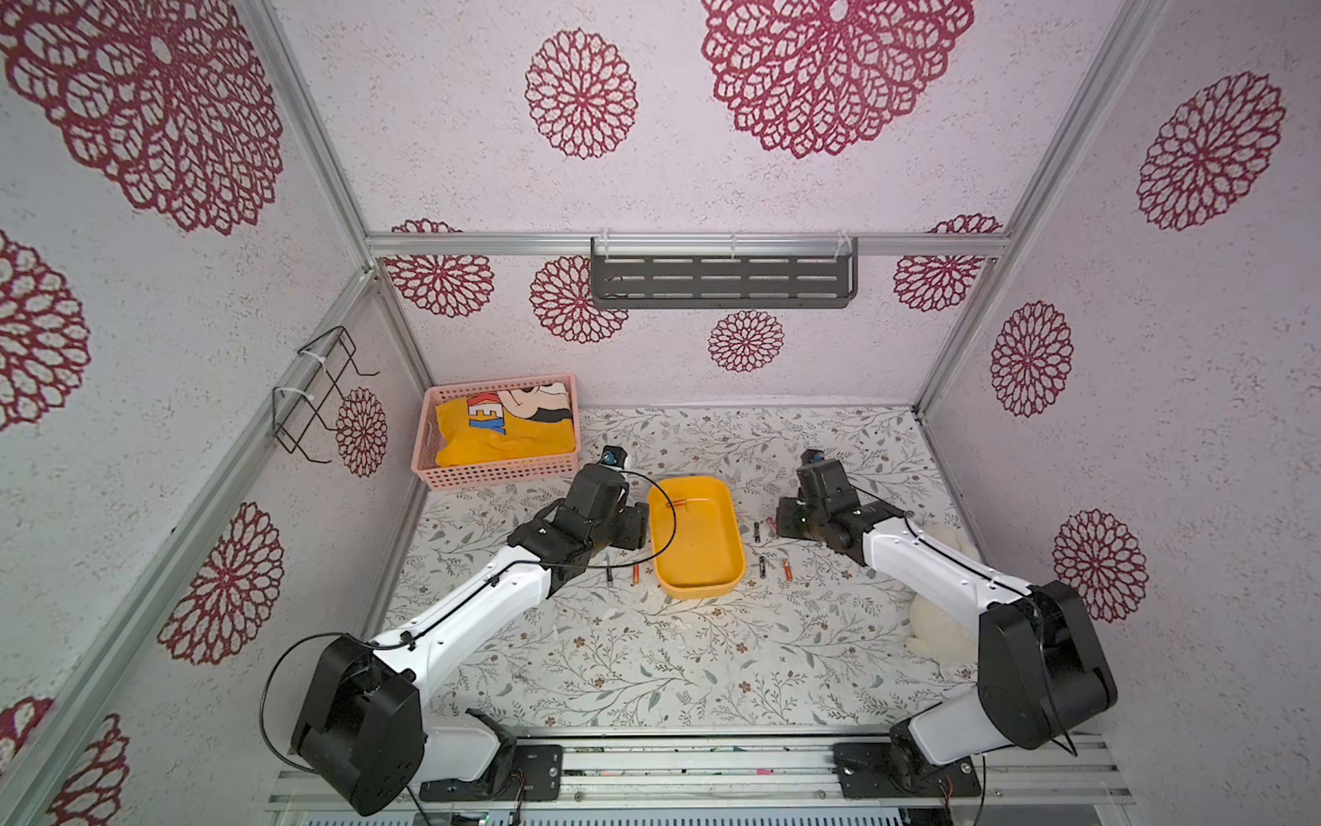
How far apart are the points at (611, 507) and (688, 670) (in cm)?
36.6
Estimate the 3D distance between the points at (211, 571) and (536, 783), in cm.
51.7
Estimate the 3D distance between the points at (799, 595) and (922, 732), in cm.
32.2
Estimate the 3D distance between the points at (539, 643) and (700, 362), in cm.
69.8
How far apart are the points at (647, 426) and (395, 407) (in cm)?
54.9
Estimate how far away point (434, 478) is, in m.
1.044
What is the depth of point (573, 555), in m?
0.587
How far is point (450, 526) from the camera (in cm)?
103.9
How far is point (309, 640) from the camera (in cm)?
45.7
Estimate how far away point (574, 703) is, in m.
0.823
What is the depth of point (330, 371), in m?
0.822
